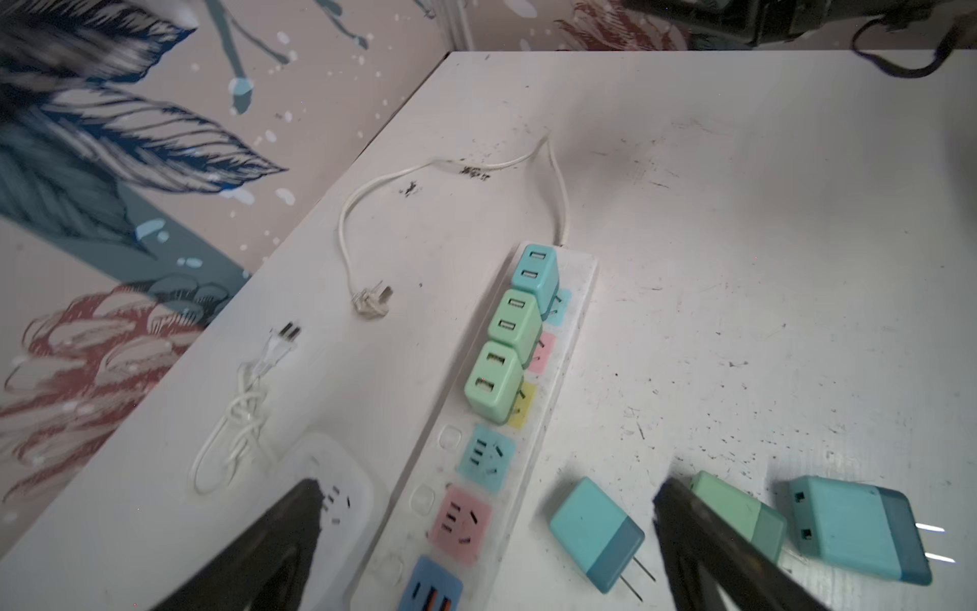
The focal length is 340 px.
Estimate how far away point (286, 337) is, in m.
0.38
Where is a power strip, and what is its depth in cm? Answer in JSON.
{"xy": [449, 503], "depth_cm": 23.5}
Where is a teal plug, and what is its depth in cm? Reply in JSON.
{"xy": [853, 520], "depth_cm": 18.5}
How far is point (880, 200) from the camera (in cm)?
30.2
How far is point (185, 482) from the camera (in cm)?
32.9
